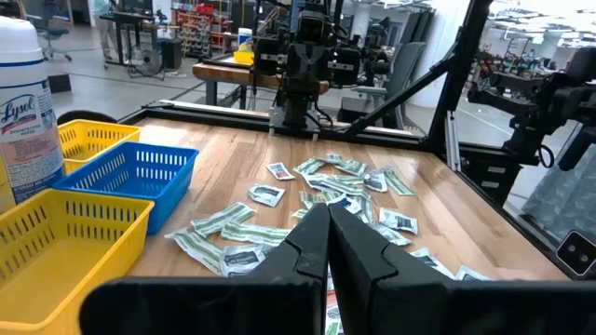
**Question:** Could you estimate how far the spot at pixel (142, 16) is from the camera in millimeters?
**Answer:** 4234 millimeters

**Question:** The spot at pixel (194, 17) from the spot at pixel (142, 16), distance in millimeters?
**Answer:** 723 millimeters

**Question:** What is the Euclidean distance between the spot at pixel (164, 132) and the spot at pixel (74, 13) in millimeters?
**Answer:** 5967 millimeters

**Question:** which of the spot at pixel (194, 17) and the spot at pixel (164, 132) does the camera see from farther away
**Answer:** the spot at pixel (194, 17)

